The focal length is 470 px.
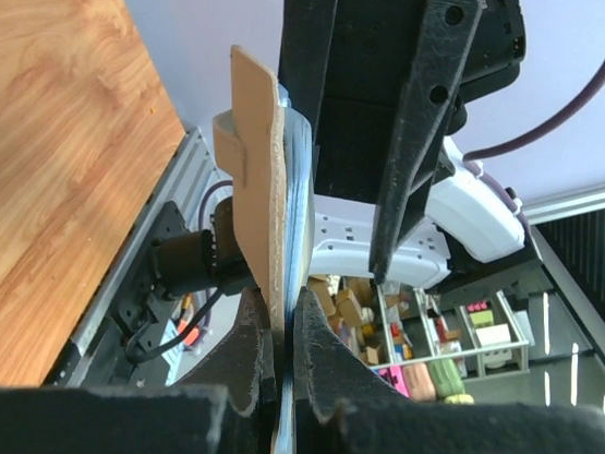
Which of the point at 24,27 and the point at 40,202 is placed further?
the point at 24,27

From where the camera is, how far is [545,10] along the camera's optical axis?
0.637m

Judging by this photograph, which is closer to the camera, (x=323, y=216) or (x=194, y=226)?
(x=323, y=216)

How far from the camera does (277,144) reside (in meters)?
0.128

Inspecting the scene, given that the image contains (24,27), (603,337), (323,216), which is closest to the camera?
(24,27)

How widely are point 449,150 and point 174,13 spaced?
45.3 cm

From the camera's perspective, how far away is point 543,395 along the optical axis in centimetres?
408.4

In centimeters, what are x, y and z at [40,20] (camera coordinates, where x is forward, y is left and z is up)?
(41.5, 23.3, 18.4)

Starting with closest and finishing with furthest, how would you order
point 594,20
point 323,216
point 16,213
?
1. point 16,213
2. point 323,216
3. point 594,20

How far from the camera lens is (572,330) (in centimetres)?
421.8

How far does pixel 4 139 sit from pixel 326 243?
0.292 metres

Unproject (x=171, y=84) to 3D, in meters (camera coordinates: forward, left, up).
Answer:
(0.698, 0.194, 0.210)

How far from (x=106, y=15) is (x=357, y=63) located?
44.5 cm

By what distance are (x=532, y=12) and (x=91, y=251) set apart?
625 millimetres

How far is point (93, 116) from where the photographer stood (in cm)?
46.0

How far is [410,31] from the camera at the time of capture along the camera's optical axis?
20.2 cm

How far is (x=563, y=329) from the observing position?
13.921 feet

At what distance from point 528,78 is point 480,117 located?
0.267ft

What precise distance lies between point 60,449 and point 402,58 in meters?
0.206

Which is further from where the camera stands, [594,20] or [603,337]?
[603,337]

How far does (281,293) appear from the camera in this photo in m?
0.117

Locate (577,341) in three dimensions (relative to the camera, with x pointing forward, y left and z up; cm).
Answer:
(416.9, -242.8, -101.0)

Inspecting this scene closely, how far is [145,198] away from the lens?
20.53 inches
